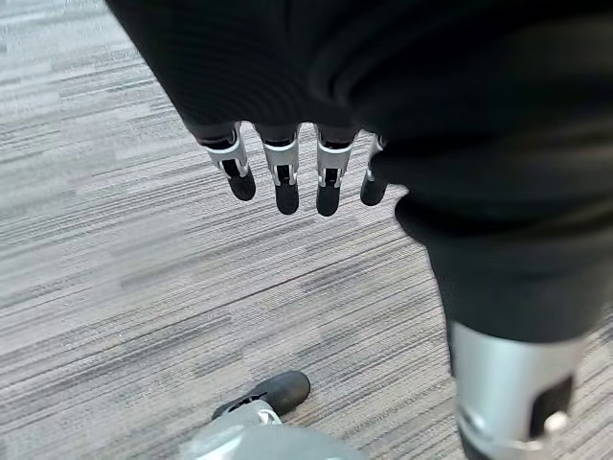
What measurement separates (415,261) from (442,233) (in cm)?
58.4

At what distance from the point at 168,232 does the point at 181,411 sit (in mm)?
317

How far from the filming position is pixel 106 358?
1.660ft

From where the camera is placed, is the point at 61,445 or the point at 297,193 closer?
the point at 297,193

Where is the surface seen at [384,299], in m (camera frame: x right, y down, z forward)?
(0.139, 0.102, 0.584)

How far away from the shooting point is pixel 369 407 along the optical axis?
0.529 metres

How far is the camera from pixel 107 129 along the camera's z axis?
629 millimetres

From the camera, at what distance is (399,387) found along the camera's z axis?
1.788ft

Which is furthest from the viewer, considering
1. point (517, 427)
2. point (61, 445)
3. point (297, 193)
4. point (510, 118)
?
point (61, 445)

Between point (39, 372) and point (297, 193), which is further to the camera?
point (39, 372)

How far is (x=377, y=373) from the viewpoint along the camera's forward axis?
0.545m

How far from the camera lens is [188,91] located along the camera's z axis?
78mm

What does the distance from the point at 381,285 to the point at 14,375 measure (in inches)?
25.31

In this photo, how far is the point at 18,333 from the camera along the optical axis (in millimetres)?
499

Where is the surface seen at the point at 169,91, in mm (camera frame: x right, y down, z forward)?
(-39, -42, 81)

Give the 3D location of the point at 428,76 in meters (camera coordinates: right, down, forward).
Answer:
(0.019, -0.028, 0.049)

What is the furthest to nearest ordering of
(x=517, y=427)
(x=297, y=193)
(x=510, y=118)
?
(x=297, y=193) > (x=517, y=427) > (x=510, y=118)

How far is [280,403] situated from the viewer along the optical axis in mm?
506

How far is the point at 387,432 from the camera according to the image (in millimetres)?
523

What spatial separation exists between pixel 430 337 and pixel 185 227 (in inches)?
20.39

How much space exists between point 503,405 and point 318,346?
501 millimetres

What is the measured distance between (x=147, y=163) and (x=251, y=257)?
291 mm
